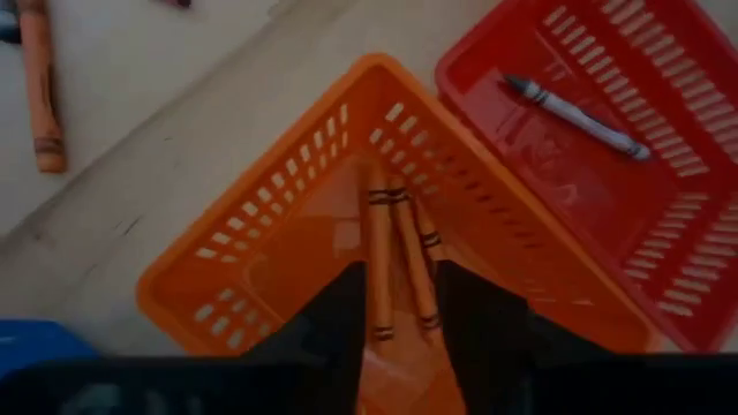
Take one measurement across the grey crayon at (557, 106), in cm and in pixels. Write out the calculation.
True span ≈ 9.1 cm
Endpoints: (505, 76), (647, 158)
Span in the image = √((647 − 505)² + (158 − 76)²) = 164 px
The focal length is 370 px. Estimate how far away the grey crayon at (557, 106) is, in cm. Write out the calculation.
Depth = focal length × true span ÷ span in the image = 370 × 9.1 ÷ 164 = 20.5 cm
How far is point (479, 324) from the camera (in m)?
0.071
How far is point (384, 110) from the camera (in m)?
0.150
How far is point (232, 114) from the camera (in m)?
0.177
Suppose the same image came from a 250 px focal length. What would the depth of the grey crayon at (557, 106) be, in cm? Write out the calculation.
Depth = focal length × true span ÷ span in the image = 250 × 9.1 ÷ 164 = 13.9 cm
